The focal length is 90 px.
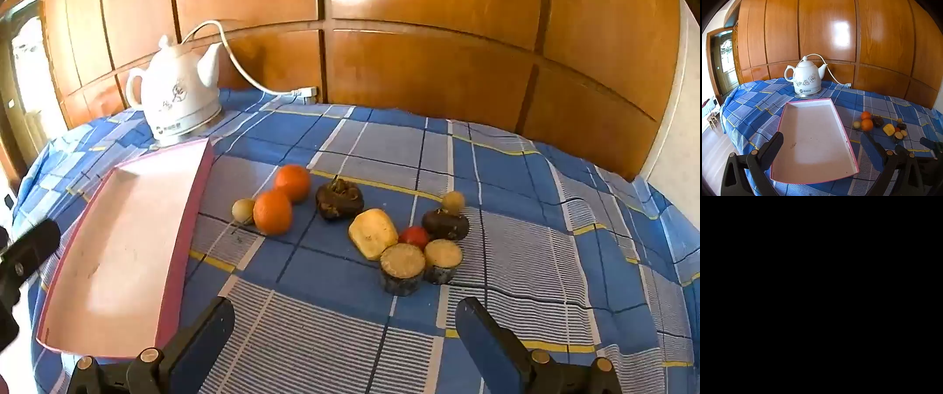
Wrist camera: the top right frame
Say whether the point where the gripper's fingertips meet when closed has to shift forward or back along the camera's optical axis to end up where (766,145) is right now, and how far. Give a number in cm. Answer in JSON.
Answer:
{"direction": "back", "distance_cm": 6.1}

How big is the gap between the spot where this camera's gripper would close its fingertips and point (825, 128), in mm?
160

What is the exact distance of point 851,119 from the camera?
32.3 cm

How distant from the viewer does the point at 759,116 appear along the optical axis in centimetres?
31.0

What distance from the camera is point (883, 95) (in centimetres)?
50.9

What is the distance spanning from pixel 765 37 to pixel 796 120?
812mm

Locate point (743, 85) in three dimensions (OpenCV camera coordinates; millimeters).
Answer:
(-751, -187, 632)

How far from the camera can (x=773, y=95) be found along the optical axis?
1.512 ft

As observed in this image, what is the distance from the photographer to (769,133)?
0.828 feet

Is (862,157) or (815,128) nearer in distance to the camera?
(862,157)

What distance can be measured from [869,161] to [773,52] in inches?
36.11

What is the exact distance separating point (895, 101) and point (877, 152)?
1.753ft

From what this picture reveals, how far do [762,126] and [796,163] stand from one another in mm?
199

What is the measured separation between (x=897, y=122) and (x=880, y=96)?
21.3 cm

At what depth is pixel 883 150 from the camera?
63 mm

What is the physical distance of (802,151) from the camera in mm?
217

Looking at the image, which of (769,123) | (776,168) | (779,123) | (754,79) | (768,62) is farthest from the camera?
(754,79)

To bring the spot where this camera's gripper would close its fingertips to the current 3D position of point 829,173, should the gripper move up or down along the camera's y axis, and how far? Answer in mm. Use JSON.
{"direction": "down", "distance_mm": 120}

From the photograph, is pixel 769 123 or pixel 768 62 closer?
pixel 769 123

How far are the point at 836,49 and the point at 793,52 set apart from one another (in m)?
0.32

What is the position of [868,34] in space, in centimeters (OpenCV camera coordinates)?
(25.9, -39.2, 35.0)

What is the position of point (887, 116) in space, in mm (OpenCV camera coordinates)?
(288, 51, 327)

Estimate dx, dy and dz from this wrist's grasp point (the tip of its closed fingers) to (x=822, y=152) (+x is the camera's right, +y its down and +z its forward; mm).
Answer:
(2, 86, 87)

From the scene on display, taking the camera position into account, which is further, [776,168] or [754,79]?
[754,79]

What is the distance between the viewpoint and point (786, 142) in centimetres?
23.8

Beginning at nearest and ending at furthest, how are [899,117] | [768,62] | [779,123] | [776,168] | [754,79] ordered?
[776,168], [779,123], [899,117], [768,62], [754,79]

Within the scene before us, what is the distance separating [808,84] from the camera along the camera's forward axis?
43.1 centimetres
